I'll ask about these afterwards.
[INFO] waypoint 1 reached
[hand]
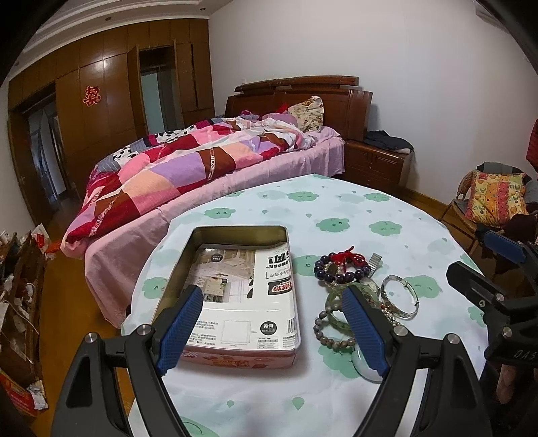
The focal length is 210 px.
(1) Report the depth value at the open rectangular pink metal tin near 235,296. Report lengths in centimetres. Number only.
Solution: 25.8
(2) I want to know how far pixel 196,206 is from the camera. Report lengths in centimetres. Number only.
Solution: 86.6
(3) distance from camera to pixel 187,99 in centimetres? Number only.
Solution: 261.5
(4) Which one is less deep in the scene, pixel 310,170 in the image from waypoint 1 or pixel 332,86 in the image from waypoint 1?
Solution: pixel 310,170 in the image from waypoint 1
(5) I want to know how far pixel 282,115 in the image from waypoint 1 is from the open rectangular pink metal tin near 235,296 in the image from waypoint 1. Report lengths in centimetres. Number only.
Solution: 175.2
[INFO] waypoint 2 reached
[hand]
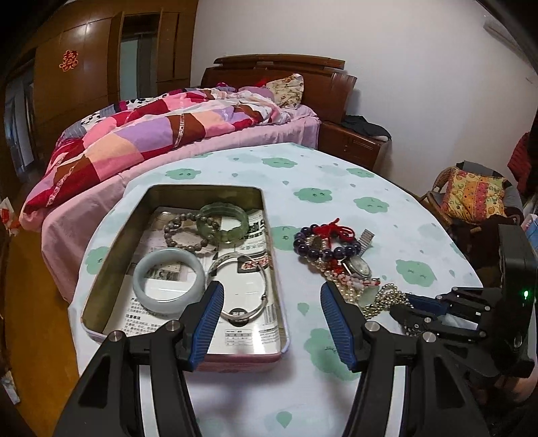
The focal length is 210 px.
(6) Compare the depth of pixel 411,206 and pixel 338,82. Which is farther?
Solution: pixel 338,82
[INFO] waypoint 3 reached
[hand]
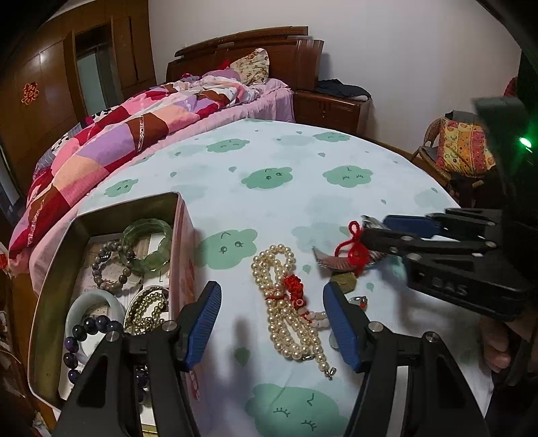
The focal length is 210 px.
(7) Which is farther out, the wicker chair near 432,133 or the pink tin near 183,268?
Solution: wicker chair
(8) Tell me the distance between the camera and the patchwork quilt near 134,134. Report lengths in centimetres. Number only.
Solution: 65.2
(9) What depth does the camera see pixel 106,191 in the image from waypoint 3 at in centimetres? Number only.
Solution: 25.1
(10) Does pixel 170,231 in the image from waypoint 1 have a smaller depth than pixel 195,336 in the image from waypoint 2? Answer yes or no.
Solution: No.
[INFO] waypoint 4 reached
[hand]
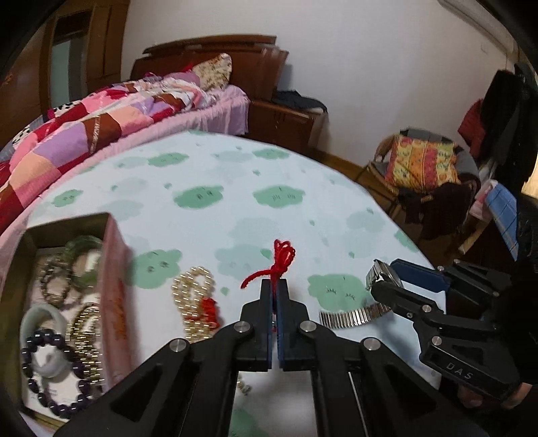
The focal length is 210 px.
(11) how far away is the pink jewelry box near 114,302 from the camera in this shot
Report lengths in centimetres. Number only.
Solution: 11.8
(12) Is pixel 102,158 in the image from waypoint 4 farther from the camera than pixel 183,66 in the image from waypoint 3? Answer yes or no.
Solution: No.
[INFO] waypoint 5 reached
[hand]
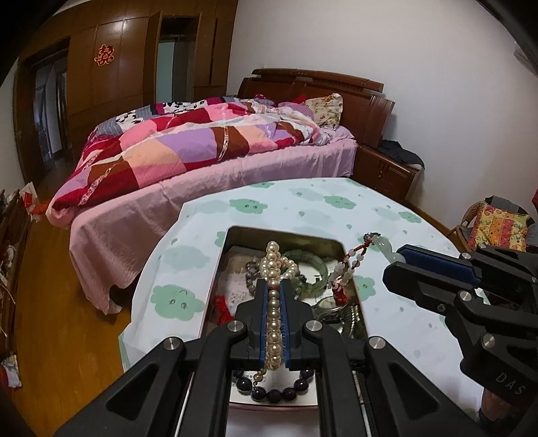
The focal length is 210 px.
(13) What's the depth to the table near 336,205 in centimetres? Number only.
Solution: 39.8
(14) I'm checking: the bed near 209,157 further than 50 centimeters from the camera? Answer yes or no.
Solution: Yes.
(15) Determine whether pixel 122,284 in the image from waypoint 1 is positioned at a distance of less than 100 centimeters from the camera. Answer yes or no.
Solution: Yes.
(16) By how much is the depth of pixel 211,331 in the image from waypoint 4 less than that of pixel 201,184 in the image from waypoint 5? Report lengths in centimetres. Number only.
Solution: 62.8
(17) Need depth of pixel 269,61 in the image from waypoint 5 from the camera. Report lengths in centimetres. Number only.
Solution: 206.5
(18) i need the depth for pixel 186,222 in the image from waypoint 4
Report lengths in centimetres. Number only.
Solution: 21.9
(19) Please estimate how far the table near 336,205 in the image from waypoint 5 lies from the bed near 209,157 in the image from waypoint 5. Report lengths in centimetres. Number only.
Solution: 62.5
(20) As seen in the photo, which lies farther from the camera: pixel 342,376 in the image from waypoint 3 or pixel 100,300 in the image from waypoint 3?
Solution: pixel 100,300 in the image from waypoint 3
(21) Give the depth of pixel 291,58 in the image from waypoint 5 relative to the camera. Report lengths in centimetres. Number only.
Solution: 182.1
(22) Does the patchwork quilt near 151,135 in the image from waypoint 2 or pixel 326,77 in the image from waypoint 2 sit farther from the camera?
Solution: pixel 326,77 in the image from waypoint 2
